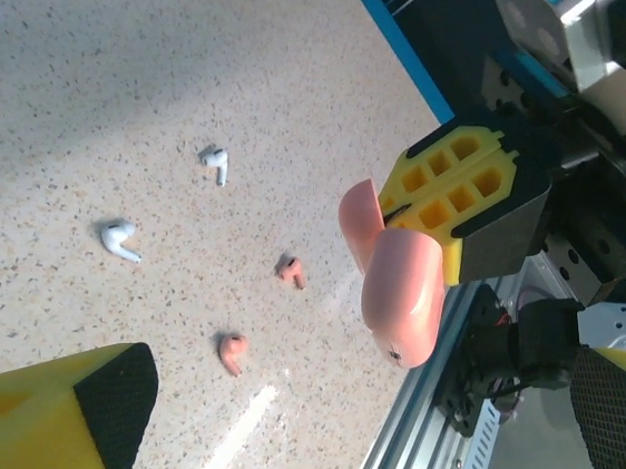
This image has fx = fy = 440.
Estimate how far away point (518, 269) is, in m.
0.188
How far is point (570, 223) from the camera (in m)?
0.177
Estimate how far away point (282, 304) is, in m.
0.389
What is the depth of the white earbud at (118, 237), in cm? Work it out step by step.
Actual size ≈ 2.6 cm
Edges: (116, 223), (123, 258)
Size in pixels = √((123 - 116)² + (258 - 223)²) = 36 px
Depth = focal length · actual size / size in pixels = 440 · 2.6 / 36 = 31.8 cm
